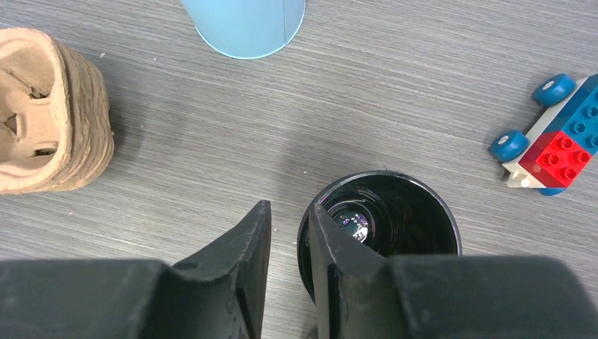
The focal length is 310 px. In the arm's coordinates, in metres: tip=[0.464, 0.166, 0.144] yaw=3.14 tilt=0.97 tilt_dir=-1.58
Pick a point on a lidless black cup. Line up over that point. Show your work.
Lidless black cup: pixel (383, 206)
Where the gripper would land: (289, 207)
Error right in the picture ≈ 0.066 m
Error up in the picture ≈ 0.001 m
Picture right, in the arm's axes = (cos(yaw), sin(yaw)) = (cos(3.14), sin(3.14)) = (-1.000, 0.002)
Picture up, in the arm's axes = (-sin(yaw), cos(yaw)) = (-0.002, -1.000)
Move = error right · picture right + error up · picture up = 0.066 · (-1.000, 0.002) + 0.001 · (-0.002, -1.000) = (-0.066, -0.001) m
Target = tip + move = (0.464, 0.166) + (-0.066, -0.001) = (0.398, 0.165) m
Length of the move = √((-0.066)² + (-0.001)²) = 0.066 m
Already lined up (within 0.02 m)? 0.066 ≥ 0.02, so no
